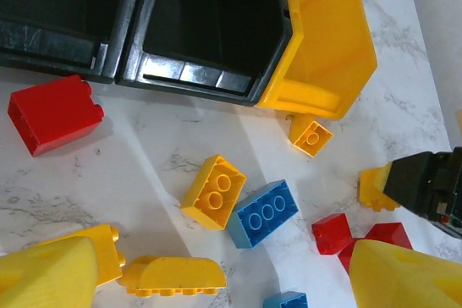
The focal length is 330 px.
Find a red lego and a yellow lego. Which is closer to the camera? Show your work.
Red lego: pixel (53, 113), depth ≈ 18.4 cm
Yellow lego: pixel (211, 198), depth ≈ 25.1 cm
Compare the depths: 18.4 < 25.1
Closer to the camera: red lego
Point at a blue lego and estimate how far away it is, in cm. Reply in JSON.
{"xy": [258, 215], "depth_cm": 26.7}
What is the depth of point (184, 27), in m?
0.29
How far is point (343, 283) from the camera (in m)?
0.34
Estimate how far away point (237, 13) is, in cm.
29.4
